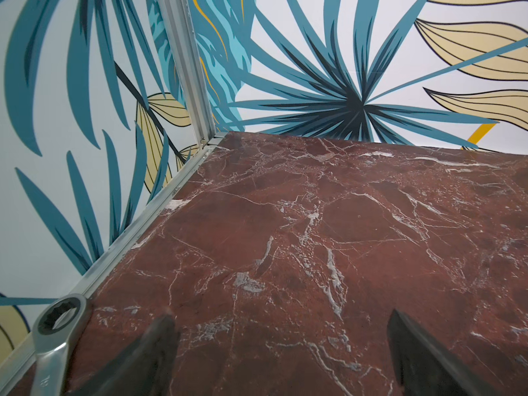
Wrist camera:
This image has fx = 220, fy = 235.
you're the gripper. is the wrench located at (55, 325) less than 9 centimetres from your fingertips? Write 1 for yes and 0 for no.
0
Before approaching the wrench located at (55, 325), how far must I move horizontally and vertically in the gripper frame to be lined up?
left: 18.5 centimetres, then down: 8.1 centimetres
